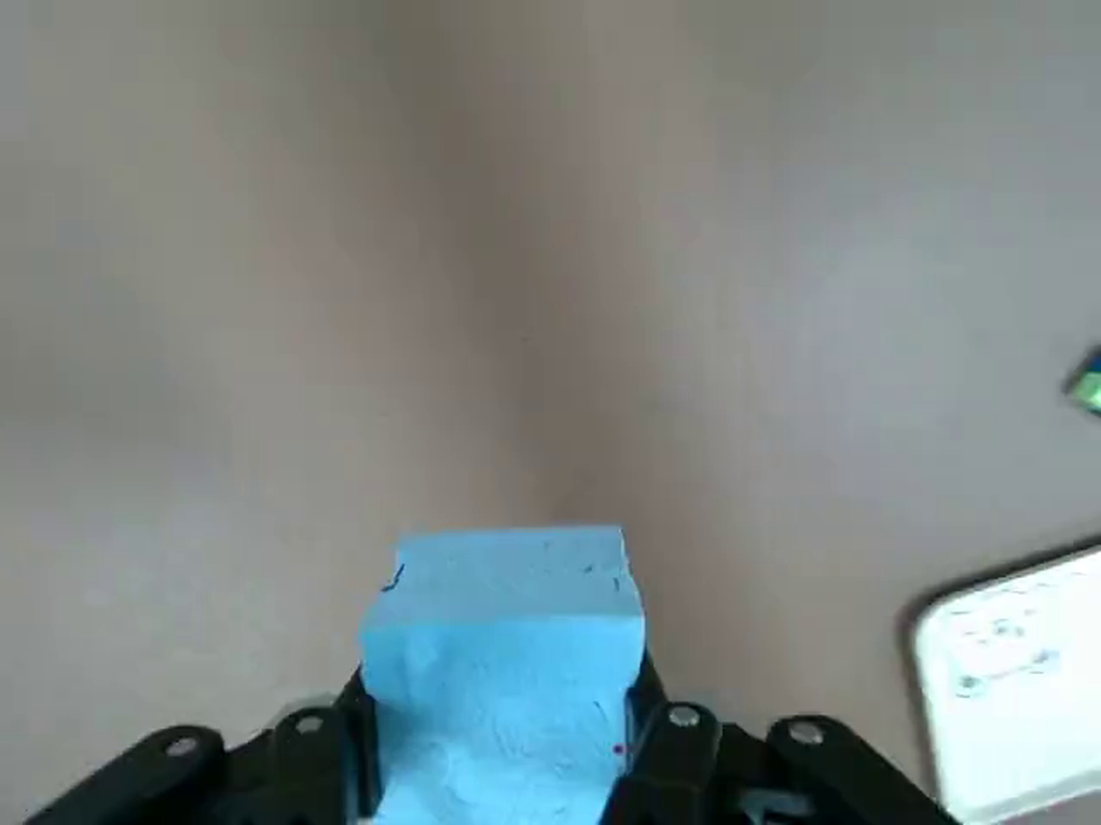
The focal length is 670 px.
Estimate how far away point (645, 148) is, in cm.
40.7
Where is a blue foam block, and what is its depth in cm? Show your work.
Location: (503, 636)
Endpoints: (363, 676), (635, 676)
Apparent size = 635 − 363 = 272 px
True size ≈ 5.1 cm
Depth = focal length × true size / apparent size = 670 × 5.1 / 272 = 12.6 cm
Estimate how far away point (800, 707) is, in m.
0.52
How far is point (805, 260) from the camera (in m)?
0.43
